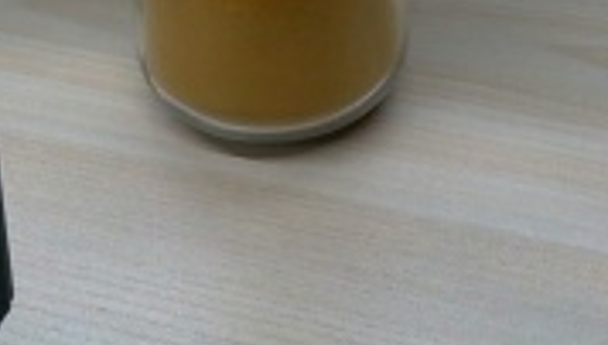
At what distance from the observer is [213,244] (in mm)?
214

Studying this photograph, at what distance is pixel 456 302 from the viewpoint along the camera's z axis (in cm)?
20.1

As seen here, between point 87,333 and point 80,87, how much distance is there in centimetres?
10.4

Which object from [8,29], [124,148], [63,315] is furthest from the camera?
[8,29]

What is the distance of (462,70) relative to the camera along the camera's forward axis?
270 mm

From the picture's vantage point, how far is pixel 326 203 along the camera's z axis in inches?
8.88

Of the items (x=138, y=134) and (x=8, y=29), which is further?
(x=8, y=29)

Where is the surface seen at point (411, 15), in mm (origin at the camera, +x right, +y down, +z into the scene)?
(43, -64, 296)

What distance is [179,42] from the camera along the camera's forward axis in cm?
22.2

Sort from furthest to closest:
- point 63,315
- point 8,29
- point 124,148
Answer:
point 8,29
point 124,148
point 63,315

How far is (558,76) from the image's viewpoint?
268 millimetres

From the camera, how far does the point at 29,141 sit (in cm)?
24.5

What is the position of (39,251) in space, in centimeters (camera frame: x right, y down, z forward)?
(-7.5, 2.2, 21.2)

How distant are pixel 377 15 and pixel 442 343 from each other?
0.099 meters

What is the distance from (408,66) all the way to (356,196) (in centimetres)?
6.8

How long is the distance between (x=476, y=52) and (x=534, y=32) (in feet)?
0.092

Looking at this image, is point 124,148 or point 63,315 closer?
point 63,315

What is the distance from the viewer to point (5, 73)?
270mm

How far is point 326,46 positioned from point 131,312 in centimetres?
9.3

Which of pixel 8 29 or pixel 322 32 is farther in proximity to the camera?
pixel 8 29

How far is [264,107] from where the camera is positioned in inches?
9.00

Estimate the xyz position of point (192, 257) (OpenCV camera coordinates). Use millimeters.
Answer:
(-31, 24, 211)

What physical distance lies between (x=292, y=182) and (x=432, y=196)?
0.043 m
